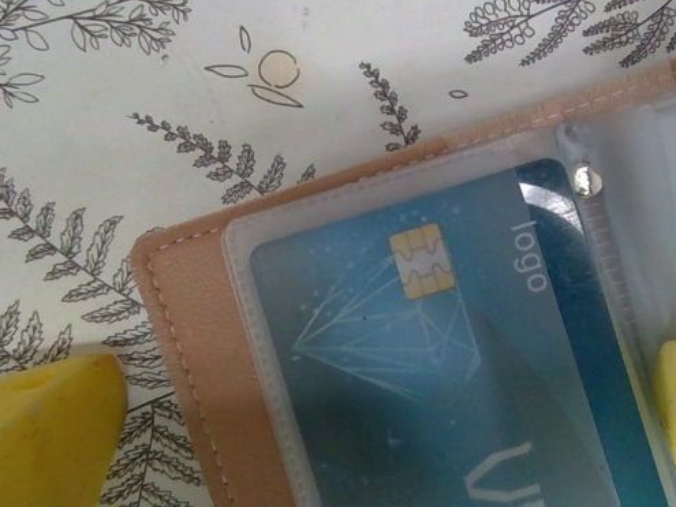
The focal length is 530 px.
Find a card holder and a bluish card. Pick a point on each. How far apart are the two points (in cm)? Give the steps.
Card holder: at (201, 271), depth ≈ 9.7 cm
Bluish card: at (449, 355), depth ≈ 8.7 cm
Offset in the image plane ≈ 4.6 cm
Depth offset = 9.7 - 8.7 = 1.0 cm
Total distance = sqrt(offset in the image plane^2 + depth offset^2) = sqrt(4.6^2 + 1.0^2) = 4.7 cm
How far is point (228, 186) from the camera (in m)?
0.098
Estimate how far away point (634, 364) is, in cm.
9.3
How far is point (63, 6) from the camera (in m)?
0.099
